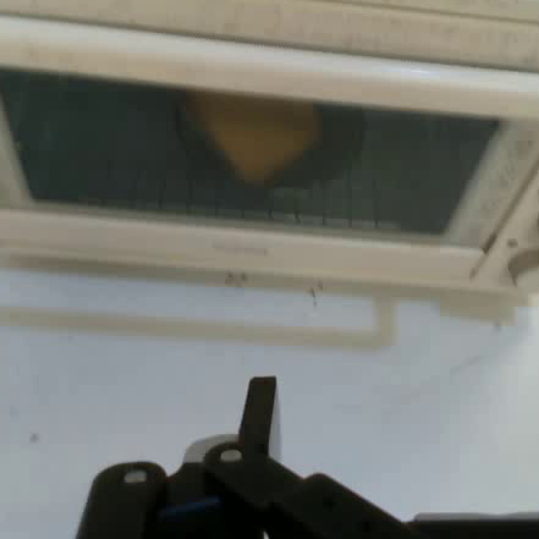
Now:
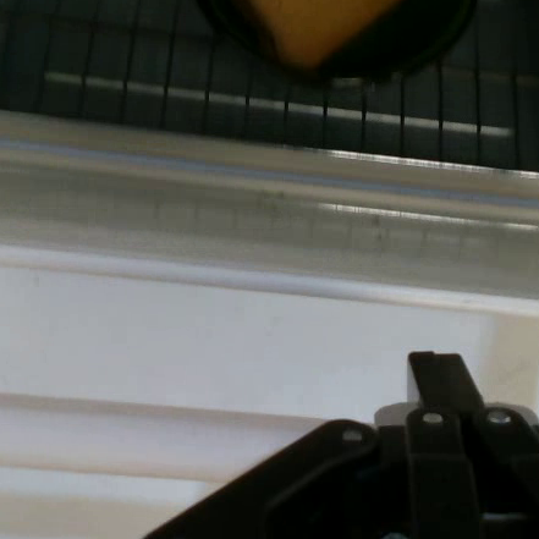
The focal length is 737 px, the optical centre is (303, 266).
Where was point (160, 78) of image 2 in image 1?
[158, 197]
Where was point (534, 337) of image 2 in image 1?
[430, 368]
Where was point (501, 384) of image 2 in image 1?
[407, 401]
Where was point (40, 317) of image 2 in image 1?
[74, 363]
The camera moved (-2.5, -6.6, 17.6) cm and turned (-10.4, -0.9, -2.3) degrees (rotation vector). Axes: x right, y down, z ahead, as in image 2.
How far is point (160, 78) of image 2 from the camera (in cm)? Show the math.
In image 1: (158, 197)
Lens distortion: small
Without the rotation = (158, 197) rotated by (10.4, 0.9, 2.3) degrees = (171, 53)
Disparity in y = 53 - 78 = -25 px
Pixels from centre = 53 - 266 = -213 px
Depth = (focal length * move down - pixels from centre * move ahead) / disparity = (737 * (-6.6) - (-213) * 17.6) / (-25) = (-4864.2 - (-3748.8)) / (-25) = -1115.4 / (-25) = 44.6 cm
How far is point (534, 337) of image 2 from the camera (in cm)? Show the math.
In image 1: (430, 368)
Lens distortion: small
Without the rotation = (430, 368) rotated by (10.4, 0.9, 2.3) degrees = (439, 239)
Disparity in y = 239 - 337 = -98 px
Pixels from centre = 239 - 266 = -27 px
Depth = (focal length * move down - pixels from centre * move ahead) / disparity = (737 * (-6.6) - (-27) * 17.6) / (-98) = (-4864.2 - (-475.2)) / (-98) = -4389 / (-98) = 44.8 cm
